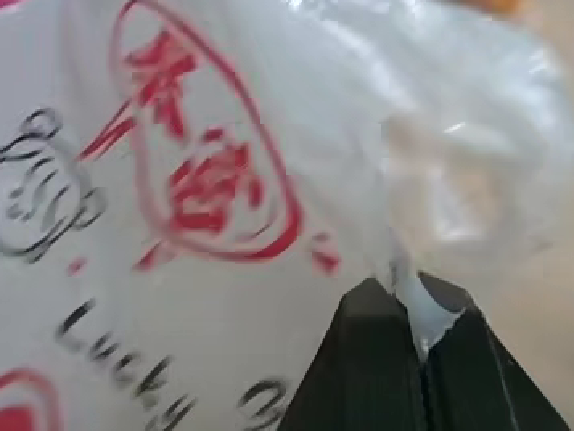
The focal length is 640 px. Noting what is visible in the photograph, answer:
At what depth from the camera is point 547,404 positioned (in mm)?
64

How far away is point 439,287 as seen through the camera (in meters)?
0.078

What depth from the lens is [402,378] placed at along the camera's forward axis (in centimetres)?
6.6

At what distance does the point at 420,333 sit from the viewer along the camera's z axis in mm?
72

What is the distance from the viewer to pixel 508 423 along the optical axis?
0.062m
